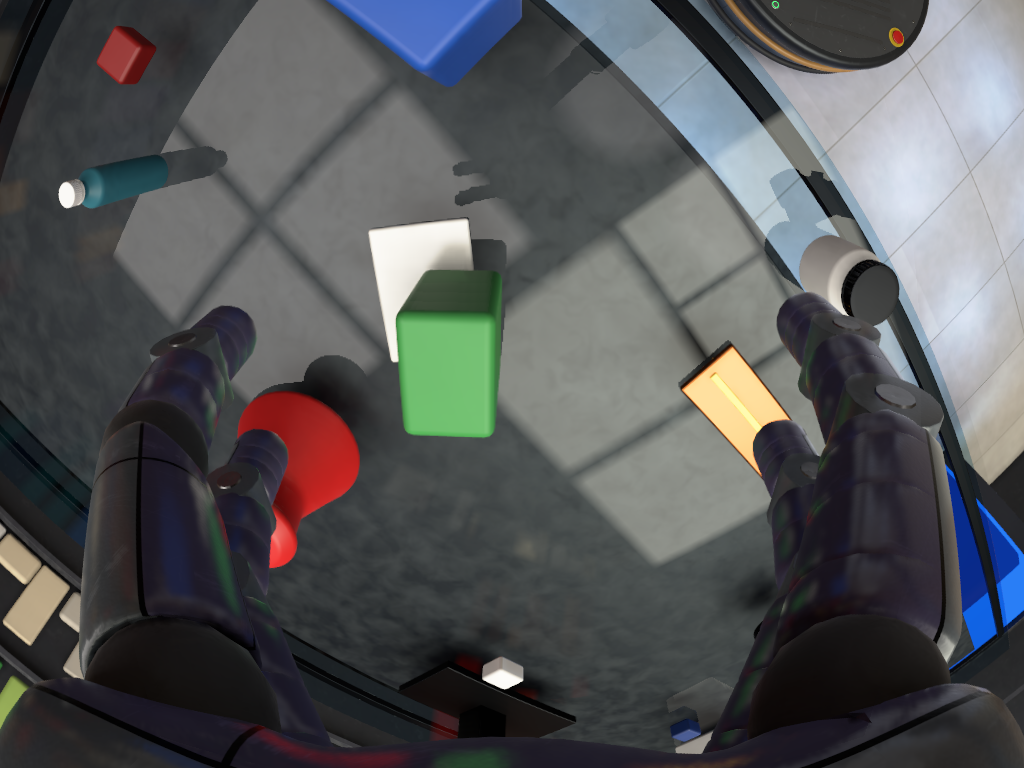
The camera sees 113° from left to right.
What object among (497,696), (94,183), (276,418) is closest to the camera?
(94,183)

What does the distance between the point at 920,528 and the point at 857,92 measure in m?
1.58

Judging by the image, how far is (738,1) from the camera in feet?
2.74

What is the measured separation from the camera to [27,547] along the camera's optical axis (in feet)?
4.38

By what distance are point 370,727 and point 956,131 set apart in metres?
3.27

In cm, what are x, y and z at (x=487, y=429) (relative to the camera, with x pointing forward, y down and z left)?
(38.3, 3.4, 1.8)

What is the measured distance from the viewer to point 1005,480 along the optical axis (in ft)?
5.33

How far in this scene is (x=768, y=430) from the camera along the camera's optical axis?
0.511 feet

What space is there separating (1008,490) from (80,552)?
4.04 metres

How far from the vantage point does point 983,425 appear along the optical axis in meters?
1.54

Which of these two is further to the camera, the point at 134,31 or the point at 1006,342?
the point at 1006,342

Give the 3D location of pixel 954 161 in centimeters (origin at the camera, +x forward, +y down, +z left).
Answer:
(110.3, -69.3, -137.8)

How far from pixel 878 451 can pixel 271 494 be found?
6.09 inches

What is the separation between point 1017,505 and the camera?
1.51 meters

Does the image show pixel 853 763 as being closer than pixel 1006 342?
Yes

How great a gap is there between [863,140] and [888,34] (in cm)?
38.8

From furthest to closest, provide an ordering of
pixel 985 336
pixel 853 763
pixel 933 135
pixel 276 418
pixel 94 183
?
pixel 985 336, pixel 933 135, pixel 276 418, pixel 94 183, pixel 853 763

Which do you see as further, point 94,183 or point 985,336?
point 985,336

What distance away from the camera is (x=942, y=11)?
0.88 metres

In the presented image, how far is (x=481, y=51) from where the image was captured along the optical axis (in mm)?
340

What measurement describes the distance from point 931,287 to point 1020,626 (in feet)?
4.76

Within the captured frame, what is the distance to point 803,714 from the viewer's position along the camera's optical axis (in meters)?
0.04

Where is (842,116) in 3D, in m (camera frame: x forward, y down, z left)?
(1.093, -0.731, -0.903)
